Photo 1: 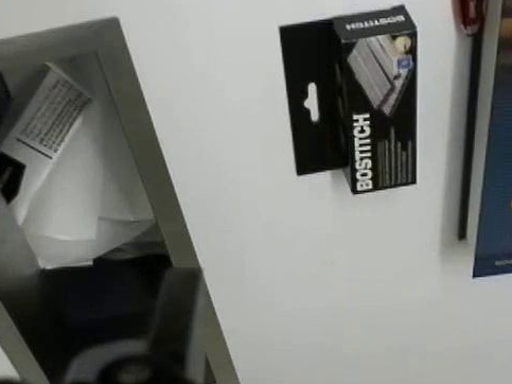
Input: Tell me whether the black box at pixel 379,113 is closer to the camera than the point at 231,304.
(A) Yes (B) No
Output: (A)
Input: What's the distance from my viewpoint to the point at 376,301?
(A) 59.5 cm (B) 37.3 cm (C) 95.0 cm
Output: (A)
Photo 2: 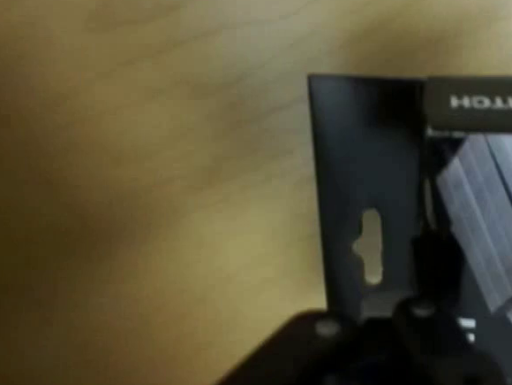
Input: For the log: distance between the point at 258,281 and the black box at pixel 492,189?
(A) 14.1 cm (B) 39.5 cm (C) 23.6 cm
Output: (A)
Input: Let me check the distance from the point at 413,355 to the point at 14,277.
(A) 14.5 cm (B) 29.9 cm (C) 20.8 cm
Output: (C)
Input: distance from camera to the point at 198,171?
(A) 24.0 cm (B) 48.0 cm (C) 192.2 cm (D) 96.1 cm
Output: (A)
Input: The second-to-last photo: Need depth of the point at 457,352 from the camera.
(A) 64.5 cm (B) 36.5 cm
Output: (A)
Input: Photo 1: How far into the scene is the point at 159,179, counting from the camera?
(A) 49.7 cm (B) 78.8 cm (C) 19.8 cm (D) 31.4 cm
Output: (A)
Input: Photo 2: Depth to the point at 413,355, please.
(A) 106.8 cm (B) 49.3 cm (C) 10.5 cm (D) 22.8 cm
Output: (C)
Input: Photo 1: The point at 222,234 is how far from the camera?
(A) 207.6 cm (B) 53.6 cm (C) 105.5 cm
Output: (B)
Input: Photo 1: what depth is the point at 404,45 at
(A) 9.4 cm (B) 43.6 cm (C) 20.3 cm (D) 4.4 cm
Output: (B)
